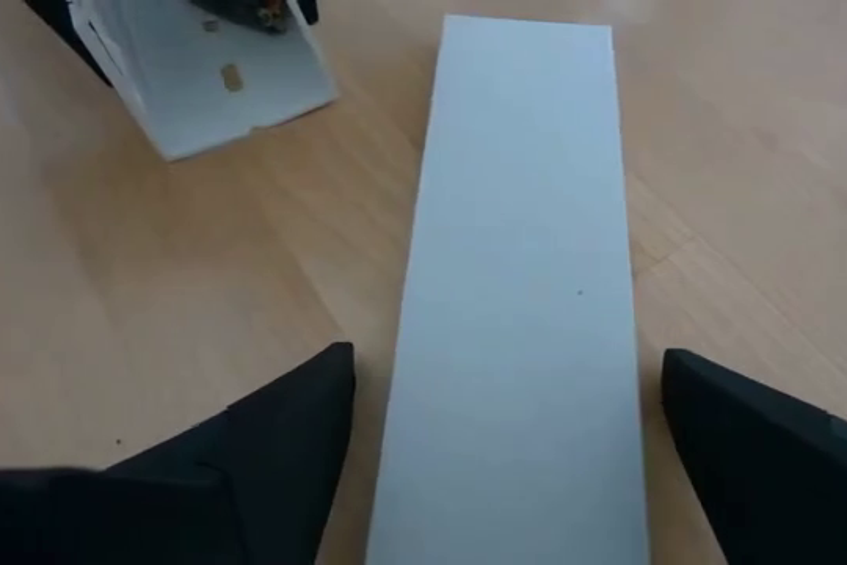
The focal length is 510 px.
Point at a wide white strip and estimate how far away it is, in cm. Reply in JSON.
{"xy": [510, 487], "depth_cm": 8.8}
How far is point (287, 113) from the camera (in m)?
0.133
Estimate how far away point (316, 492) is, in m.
0.084
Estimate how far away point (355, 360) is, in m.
0.107
